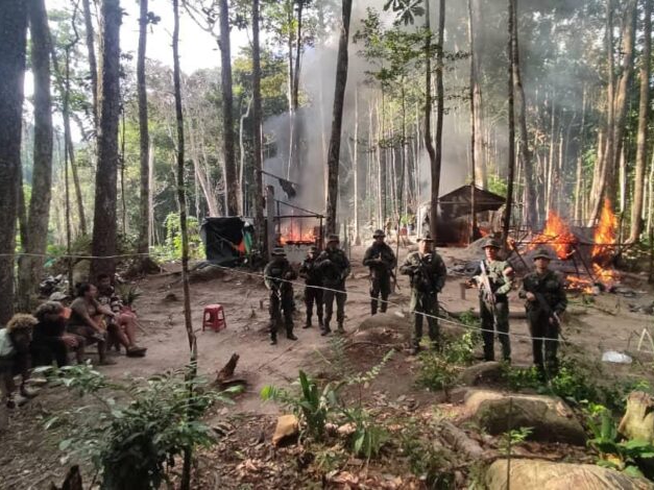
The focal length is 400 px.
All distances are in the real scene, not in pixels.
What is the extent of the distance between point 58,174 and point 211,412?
45.8 meters

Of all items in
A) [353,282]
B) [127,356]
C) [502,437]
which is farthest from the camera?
[353,282]

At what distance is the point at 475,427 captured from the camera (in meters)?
3.81

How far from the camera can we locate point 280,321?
759cm

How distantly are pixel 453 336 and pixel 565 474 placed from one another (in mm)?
4141

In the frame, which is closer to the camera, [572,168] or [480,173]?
[480,173]

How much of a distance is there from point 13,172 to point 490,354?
307 inches

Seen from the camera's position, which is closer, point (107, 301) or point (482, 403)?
point (482, 403)

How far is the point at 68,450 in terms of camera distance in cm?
388

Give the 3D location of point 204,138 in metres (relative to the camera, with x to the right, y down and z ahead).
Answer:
(-8.84, -7.77, 29.34)

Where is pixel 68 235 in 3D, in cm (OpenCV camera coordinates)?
(-555, -21, 876)

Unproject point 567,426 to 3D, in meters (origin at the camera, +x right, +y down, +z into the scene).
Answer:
(2.26, 1.71, 3.69)

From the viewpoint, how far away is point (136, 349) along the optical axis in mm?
6484

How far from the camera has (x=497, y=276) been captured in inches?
220

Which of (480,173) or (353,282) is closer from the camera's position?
(353,282)

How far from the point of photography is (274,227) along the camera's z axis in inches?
519

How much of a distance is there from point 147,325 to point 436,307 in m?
5.88

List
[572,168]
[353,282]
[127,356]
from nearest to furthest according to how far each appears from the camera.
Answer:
[127,356] → [353,282] → [572,168]

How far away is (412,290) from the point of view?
20.9 feet

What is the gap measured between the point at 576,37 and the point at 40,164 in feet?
99.9

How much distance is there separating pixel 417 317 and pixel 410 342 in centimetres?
46

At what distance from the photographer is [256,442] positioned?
3.96 m

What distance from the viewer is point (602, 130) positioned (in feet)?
64.4
